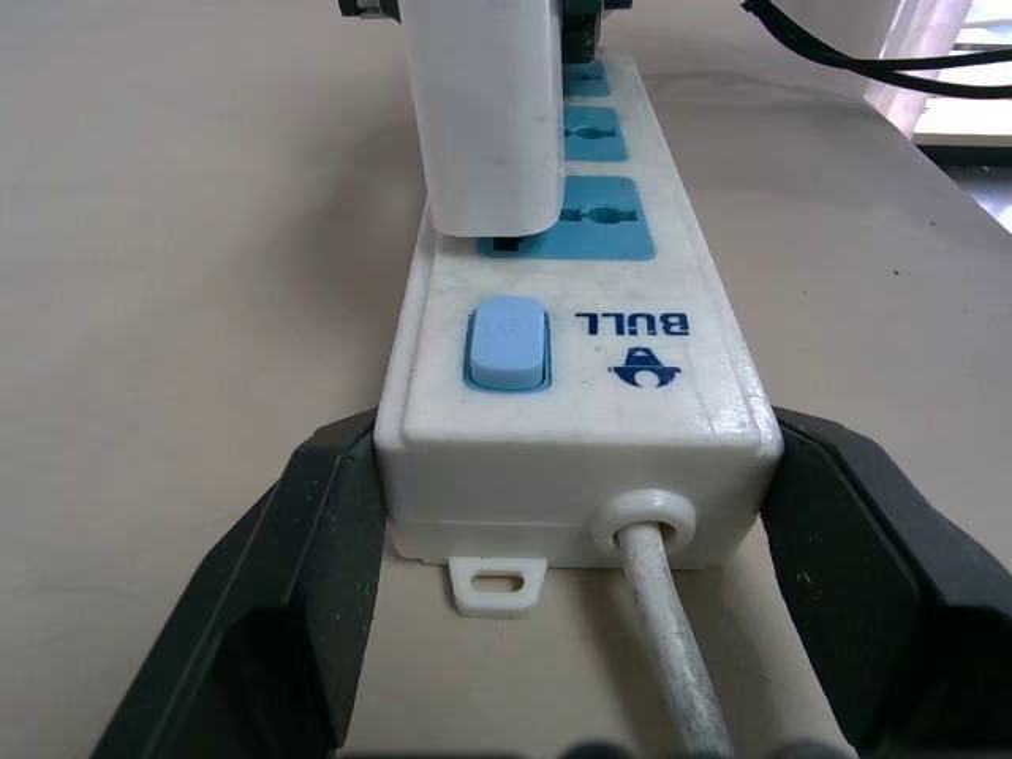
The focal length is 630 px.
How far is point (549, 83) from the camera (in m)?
0.09
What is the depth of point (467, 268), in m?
0.11
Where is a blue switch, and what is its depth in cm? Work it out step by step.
Position in the image: (508, 347)
Opposite edges: (468, 343), (546, 343)
Span in pixels = 546 − 468 = 78 px
True span ≈ 1.1 cm
Depth = focal length × true span / span in pixels = 630 × 1.1 / 78 = 8.9 cm
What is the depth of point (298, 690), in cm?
6.5
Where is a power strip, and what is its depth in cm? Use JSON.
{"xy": [574, 396], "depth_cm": 9.0}
